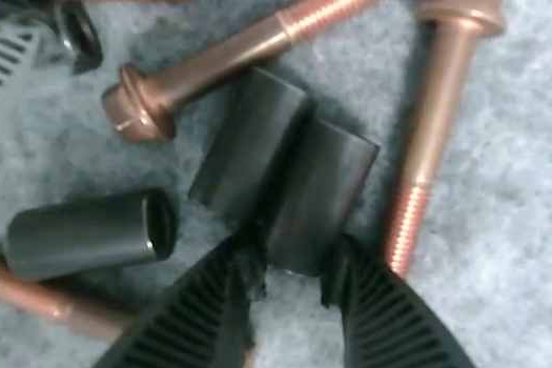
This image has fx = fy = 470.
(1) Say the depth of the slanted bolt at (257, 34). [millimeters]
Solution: That's 117mm.
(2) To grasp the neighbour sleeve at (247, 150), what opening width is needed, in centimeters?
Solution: roughly 1.7cm
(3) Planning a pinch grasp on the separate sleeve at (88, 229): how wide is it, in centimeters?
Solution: I'd say 1.7cm.
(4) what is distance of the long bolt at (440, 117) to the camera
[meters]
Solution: 0.117m.
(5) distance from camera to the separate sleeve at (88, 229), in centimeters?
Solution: Depth: 11.5cm.
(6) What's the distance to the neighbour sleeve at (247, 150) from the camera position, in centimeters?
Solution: I'd estimate 11.4cm.
